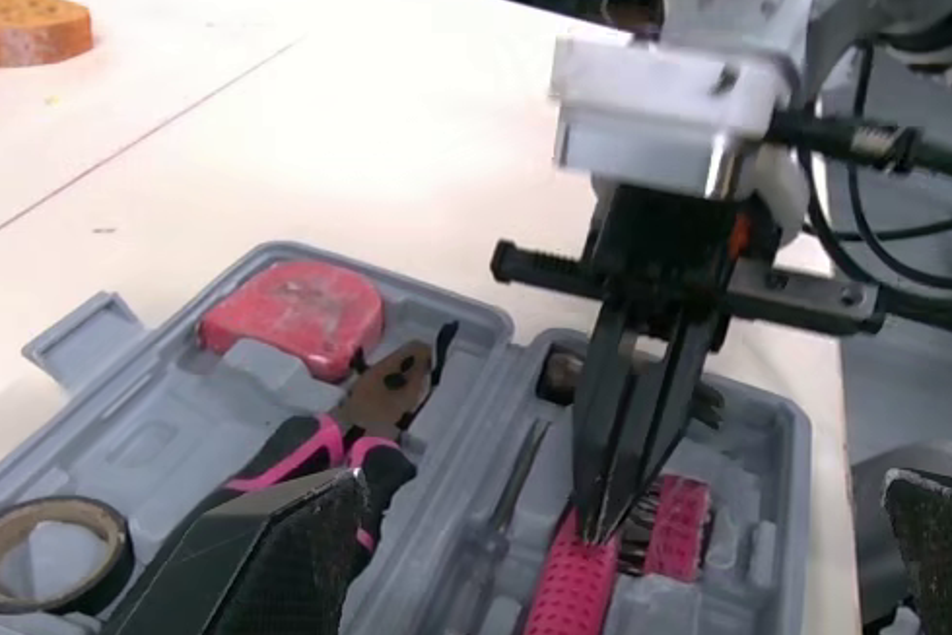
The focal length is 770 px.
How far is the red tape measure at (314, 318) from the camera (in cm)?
29.4
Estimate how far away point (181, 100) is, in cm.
44.7
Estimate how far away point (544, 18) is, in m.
0.67
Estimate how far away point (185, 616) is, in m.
0.06
